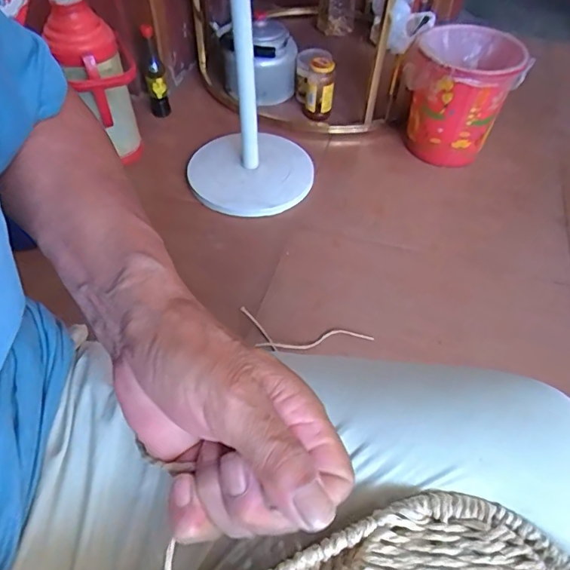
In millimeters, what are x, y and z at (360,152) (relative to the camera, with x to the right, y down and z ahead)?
(196, -345, 1255)

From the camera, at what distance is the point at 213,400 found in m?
0.217

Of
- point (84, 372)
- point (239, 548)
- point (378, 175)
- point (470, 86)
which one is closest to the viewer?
point (239, 548)

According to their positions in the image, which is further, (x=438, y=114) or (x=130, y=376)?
(x=438, y=114)

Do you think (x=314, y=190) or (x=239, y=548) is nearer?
(x=239, y=548)

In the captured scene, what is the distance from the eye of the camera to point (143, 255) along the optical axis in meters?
0.264

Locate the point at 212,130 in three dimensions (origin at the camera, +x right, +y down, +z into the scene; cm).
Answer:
(-18.7, -40.0, 124.7)

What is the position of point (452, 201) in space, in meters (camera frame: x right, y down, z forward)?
(0.404, -0.202, 1.164)

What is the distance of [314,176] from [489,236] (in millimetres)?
427

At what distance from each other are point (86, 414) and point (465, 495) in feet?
0.781

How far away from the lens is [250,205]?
1065mm

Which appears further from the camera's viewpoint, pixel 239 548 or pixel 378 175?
pixel 378 175

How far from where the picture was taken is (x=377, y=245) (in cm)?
104.5

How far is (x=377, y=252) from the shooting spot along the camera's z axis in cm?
103.3

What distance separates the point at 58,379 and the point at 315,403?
0.185m

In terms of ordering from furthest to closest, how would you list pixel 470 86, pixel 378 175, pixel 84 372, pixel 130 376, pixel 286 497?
pixel 378 175
pixel 470 86
pixel 84 372
pixel 130 376
pixel 286 497

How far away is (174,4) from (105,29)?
1.344ft

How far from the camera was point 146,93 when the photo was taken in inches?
51.03

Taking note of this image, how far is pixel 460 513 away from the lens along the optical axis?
25.8 centimetres

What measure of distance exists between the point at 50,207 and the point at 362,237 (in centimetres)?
82.5

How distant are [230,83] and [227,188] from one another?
1.552ft

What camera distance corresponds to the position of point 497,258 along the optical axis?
3.430ft

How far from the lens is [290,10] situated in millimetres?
1655
